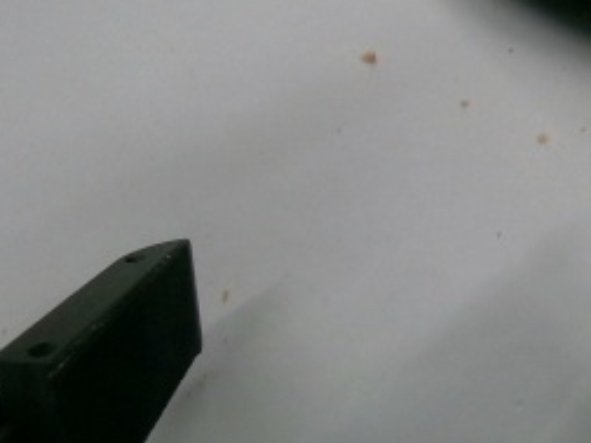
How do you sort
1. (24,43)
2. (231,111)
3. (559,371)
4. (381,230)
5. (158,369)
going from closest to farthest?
(158,369) → (559,371) → (381,230) → (231,111) → (24,43)

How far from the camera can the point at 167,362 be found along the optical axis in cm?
8.3

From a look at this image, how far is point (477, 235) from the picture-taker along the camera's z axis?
0.12 m

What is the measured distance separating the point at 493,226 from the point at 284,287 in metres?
0.05

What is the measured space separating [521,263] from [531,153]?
0.03 metres

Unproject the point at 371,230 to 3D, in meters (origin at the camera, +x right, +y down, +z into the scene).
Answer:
(0.019, 0.002, 0.124)

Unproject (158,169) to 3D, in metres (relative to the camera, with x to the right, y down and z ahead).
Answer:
(-0.035, -0.013, 0.139)

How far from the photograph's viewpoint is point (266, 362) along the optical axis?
0.11 meters

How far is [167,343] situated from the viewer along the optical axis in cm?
8.3

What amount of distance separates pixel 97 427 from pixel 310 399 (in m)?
0.05

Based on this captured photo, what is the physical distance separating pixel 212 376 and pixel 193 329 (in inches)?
0.93

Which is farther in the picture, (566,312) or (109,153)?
(109,153)

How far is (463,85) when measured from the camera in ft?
0.48

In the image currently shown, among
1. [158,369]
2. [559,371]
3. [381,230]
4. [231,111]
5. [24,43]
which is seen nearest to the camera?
[158,369]

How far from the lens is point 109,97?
0.15 metres

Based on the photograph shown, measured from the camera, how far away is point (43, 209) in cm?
13.6

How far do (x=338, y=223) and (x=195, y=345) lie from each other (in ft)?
0.15

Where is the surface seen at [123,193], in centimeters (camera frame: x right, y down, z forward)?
(-4.3, -0.7, 13.6)

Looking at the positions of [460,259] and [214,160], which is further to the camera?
[214,160]

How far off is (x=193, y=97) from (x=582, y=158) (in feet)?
0.36

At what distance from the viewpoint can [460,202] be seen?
4.95 inches

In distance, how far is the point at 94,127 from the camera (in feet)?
0.49

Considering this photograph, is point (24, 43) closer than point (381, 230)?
No
